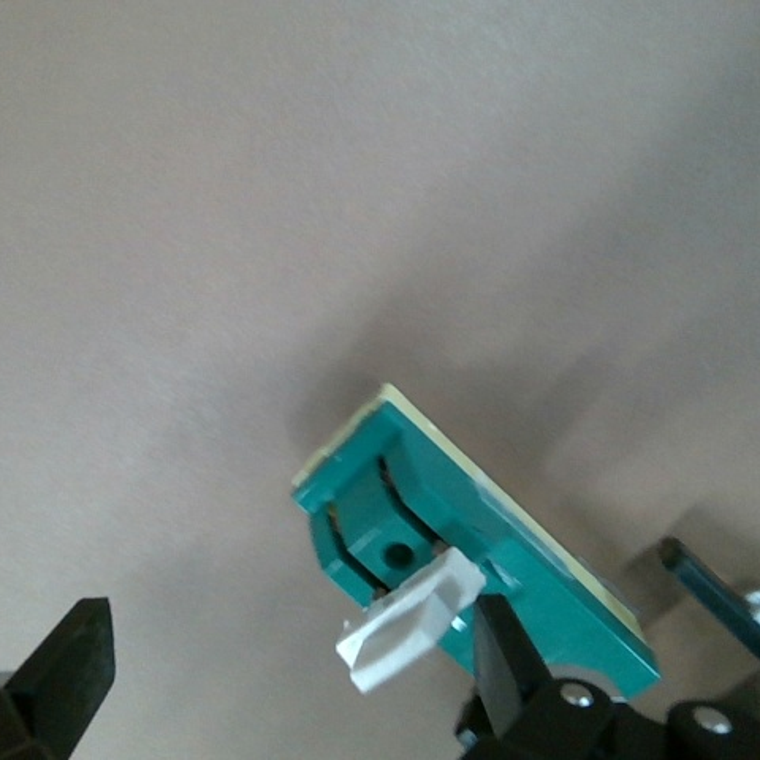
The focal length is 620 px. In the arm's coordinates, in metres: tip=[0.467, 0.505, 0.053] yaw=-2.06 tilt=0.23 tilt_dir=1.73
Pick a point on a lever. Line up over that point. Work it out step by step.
Lever: at (407, 627)
Going straight down, the gripper lands at: (329, 512)
Gap right in the picture: about 0.031 m
Gap up in the picture: about 0.006 m, after correcting for the viewing angle (in raw pixels, the point is below the landing spot)
Picture right, in the arm's axes = (cos(yaw), sin(yaw)) = (cos(-2.06), sin(-2.06)) = (-0.470, -0.883)
Picture up, in the arm's axes = (-sin(yaw), cos(yaw)) = (0.883, -0.470)
Move = gap right * picture right + gap up * picture up = 0.031 * (-0.470, -0.883) + 0.006 * (0.883, -0.470) = (-0.009, -0.030) m
New position = tip + move = (0.467, 0.505) + (-0.009, -0.030) = (0.458, 0.475) m
Distance to move = sqrt((-0.009)^2 + (-0.030)^2) = 0.031 m
Lined up already (within 0.02 m)? 0.031 >= 0.02, so no
